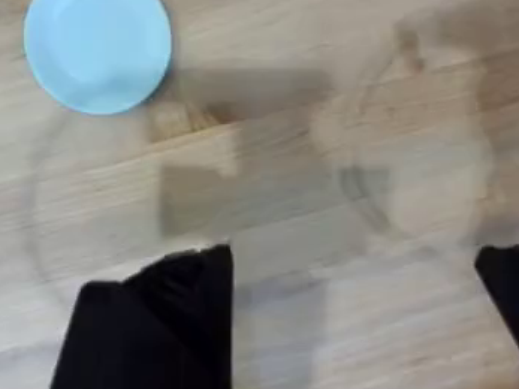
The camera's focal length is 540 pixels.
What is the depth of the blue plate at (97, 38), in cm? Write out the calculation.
Physical size ≈ 11.6 cm
Opposite edges: (23, 38), (171, 38)
Size in the image = 171 - 23 = 148 px
Depth = focal length * physical size / size in the image = 540 * 11.6 / 148 = 42.3 cm
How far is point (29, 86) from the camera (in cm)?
43.9
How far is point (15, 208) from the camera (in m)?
0.453
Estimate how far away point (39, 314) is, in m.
0.467
